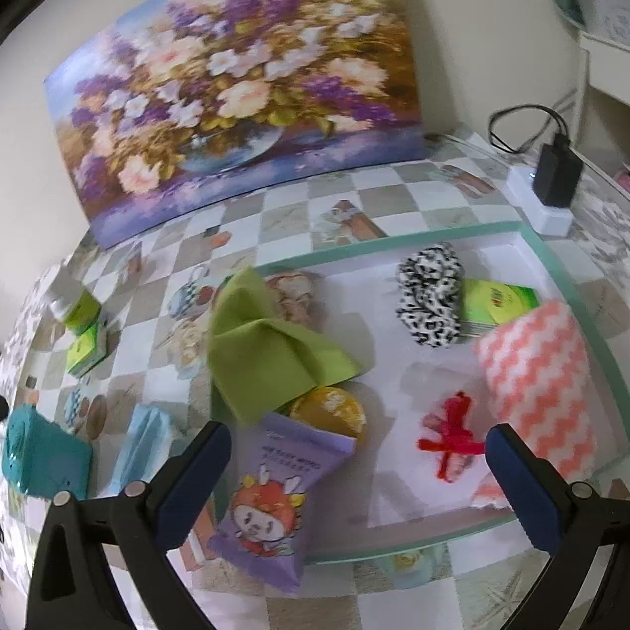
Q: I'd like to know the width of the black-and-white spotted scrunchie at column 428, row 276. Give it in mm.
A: ~41 mm.
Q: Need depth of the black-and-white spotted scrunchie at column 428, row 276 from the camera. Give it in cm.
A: ~20.5 cm.
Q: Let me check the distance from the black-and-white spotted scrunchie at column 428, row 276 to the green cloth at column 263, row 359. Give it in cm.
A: ~12.6 cm.
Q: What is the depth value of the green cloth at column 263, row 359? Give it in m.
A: ~0.197 m.
